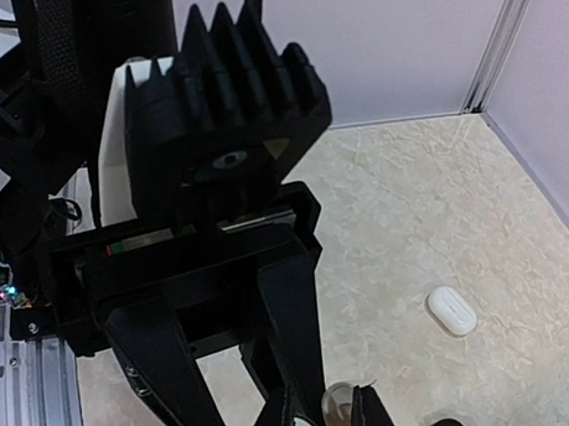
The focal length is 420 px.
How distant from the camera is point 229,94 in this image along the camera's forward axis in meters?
0.064

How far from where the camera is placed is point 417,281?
19.54 inches

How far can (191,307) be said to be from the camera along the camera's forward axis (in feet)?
0.495

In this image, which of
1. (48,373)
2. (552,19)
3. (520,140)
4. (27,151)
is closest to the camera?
(27,151)

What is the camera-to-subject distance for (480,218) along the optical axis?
566 millimetres

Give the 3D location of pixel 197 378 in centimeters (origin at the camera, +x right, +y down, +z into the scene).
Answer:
(-2.5, 4.7, 11.2)

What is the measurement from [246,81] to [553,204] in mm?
711

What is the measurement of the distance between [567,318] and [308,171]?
0.420 metres

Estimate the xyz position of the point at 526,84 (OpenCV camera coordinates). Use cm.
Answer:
(42.4, -22.3, 63.4)

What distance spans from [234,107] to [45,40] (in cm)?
12.1

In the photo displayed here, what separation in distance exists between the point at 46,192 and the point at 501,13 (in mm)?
735

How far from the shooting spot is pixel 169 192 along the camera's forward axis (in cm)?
8.5

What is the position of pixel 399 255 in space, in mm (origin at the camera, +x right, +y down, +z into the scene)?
(145, 55, 519)

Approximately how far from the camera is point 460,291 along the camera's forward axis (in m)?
0.488

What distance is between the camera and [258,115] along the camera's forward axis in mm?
66

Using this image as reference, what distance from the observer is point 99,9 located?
0.420ft

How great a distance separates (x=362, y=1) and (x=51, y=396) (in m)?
0.635

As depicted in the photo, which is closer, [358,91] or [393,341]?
[393,341]

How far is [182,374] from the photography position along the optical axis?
0.110m

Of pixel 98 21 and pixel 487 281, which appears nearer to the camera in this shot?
pixel 98 21

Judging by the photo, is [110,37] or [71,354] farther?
[71,354]

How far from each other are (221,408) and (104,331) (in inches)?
12.55

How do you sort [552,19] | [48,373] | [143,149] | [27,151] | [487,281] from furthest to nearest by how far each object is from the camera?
[552,19] > [487,281] > [48,373] > [27,151] > [143,149]
